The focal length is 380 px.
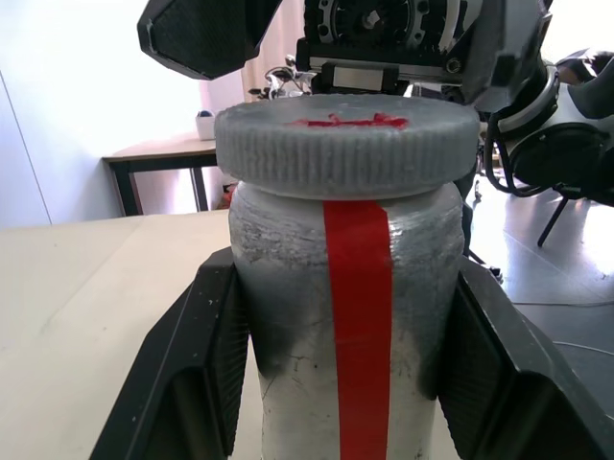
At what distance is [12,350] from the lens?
333 millimetres

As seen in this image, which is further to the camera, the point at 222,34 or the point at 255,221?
the point at 222,34

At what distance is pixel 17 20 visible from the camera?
835 millimetres

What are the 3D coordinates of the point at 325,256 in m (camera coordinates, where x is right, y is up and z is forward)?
(0.003, -0.004, 0.061)

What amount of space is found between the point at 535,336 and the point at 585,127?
294mm

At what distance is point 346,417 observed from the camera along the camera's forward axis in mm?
74

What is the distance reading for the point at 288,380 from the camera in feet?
0.250

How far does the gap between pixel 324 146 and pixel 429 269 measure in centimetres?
2.7

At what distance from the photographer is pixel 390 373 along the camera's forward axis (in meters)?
0.070

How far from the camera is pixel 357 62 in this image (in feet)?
0.471

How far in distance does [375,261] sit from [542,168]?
1.030 feet

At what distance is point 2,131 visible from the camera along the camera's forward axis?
793mm

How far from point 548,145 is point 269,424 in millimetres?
306

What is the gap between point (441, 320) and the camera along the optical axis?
0.071 m

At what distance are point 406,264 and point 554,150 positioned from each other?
30.2 cm

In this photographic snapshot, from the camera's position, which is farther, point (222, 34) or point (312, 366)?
point (222, 34)

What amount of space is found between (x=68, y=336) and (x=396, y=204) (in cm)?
38.7

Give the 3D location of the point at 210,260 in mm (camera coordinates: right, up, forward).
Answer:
(-21, -6, 82)

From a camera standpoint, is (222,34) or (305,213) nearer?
(305,213)

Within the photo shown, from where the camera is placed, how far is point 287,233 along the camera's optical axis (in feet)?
0.208

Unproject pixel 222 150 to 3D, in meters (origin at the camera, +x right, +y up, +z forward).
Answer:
(-0.015, 0.014, 0.067)
